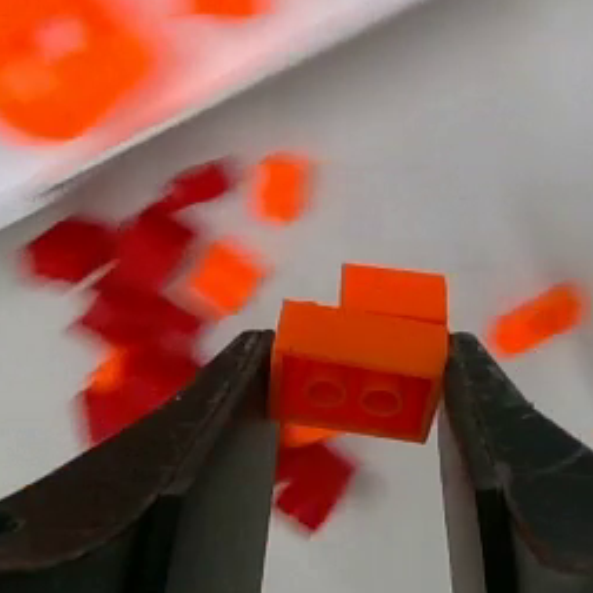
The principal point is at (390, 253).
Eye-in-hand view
Prompt: Please provide the camera-relative position of the orange chip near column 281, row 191 as an (x, y, z) triple in cm, using the convention x right, y down, z forward.
Response: [-2.7, -1.5, 23.1]

